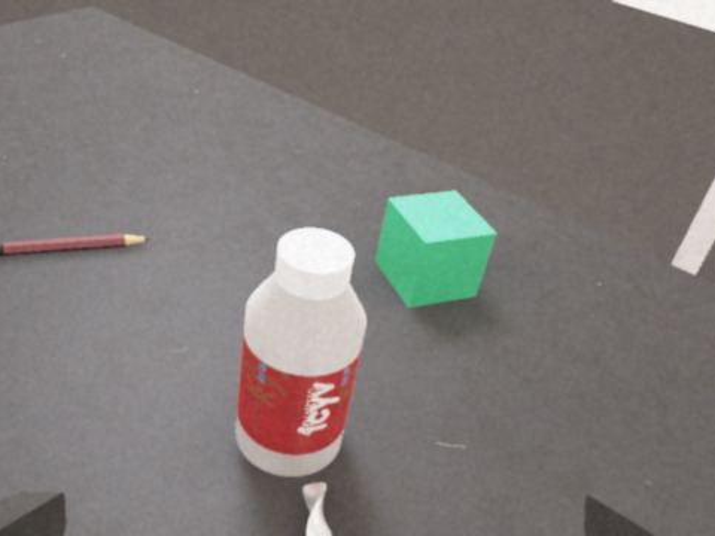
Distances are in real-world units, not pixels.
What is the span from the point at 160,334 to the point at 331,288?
0.148 meters

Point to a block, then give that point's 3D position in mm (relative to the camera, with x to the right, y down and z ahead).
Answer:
(434, 247), at (44, -11, 422)

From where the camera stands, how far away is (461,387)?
39.7 cm

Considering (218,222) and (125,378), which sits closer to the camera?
(125,378)

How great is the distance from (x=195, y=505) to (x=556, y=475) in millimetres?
171

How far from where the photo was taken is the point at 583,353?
43.6 cm

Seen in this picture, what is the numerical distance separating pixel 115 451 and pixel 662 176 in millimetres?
2593

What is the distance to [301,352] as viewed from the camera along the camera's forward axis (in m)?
0.288

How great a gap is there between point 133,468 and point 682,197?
2.501 metres

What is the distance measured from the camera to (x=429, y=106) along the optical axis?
2801 mm

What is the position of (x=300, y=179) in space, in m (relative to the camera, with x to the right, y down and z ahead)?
(-0.043, -0.066, 0.548)

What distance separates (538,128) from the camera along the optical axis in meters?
2.782

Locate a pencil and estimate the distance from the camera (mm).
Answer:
(61, 244), 431 mm

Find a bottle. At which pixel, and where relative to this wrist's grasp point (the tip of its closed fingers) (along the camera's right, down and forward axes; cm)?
(300, 356), offset (-1.8, 0.0, 18.2)

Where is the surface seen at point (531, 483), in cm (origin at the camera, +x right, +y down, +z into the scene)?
(8.2, 10.2, 35.3)

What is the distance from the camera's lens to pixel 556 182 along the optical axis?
96.56 inches

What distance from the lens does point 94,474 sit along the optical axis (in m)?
0.316

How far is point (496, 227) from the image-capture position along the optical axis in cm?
53.6

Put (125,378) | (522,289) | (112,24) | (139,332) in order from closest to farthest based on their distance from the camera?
(125,378) → (139,332) → (522,289) → (112,24)

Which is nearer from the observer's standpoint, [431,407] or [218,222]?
[431,407]
